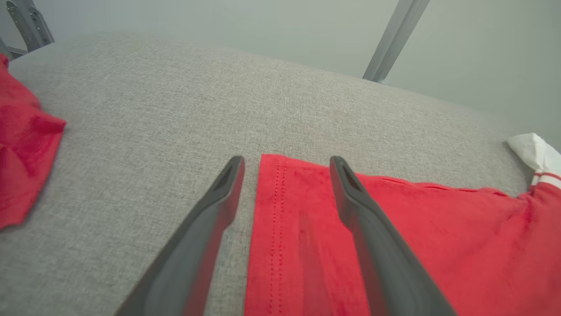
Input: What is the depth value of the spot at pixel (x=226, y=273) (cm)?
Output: ~11.1 cm.
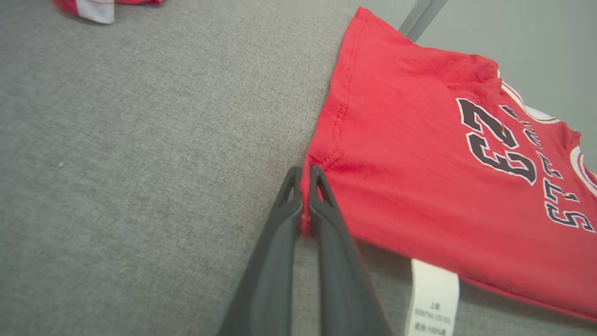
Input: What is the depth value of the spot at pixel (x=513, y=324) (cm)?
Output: ~13.7 cm.
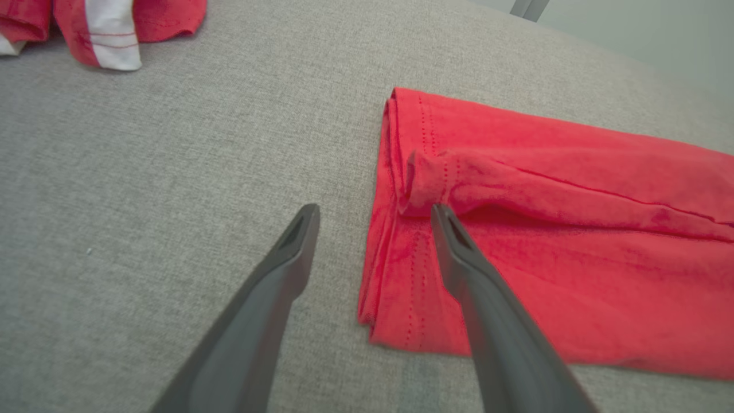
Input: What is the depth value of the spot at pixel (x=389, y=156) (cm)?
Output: ~13.5 cm.
